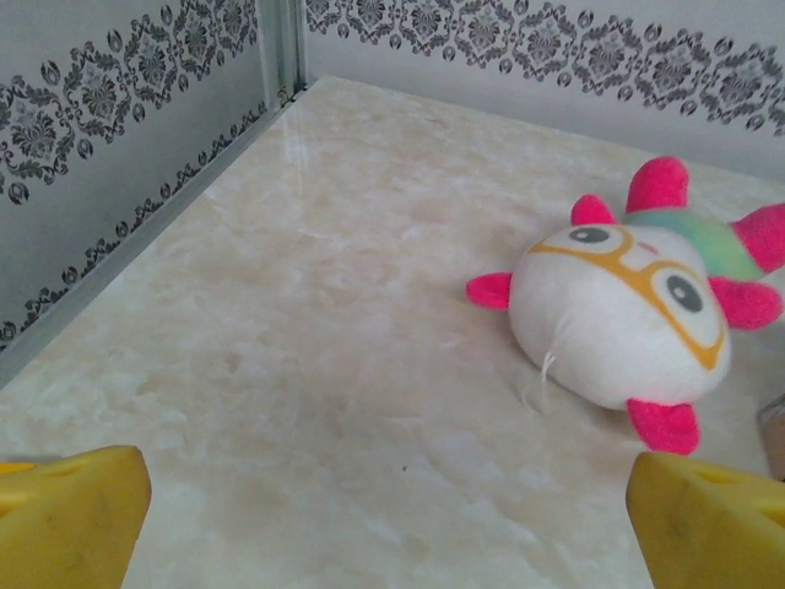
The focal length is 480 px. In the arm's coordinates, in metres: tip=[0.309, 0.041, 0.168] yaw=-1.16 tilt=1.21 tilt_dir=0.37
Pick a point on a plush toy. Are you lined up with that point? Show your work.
Plush toy: at (742, 250)
Spot straight below the gripper: below the picture
Offset right in the picture ~ 0.233 m
Offset up in the picture ~ 0.189 m
Picture right, in the arm's axes = (cos(yaw), sin(yaw)) = (cos(-1.16), sin(-1.16)) = (0.399, -0.917)
Picture up, in the arm's axes = (-sin(yaw), cos(yaw)) = (0.917, 0.399)
Move = offset right * picture right + offset up * picture up = 0.233 * (0.399, -0.917) + 0.189 * (0.917, 0.399) = (0.266, -0.138) m
New position = tip + move = (0.309, 0.041) + (0.266, -0.138) = (0.575, -0.097) m
Length of the move = sqrt(0.266**2 + (-0.138)**2) = 0.300 m
Lined up (within 0.02 m)? 0.300 >= 0.02, so no
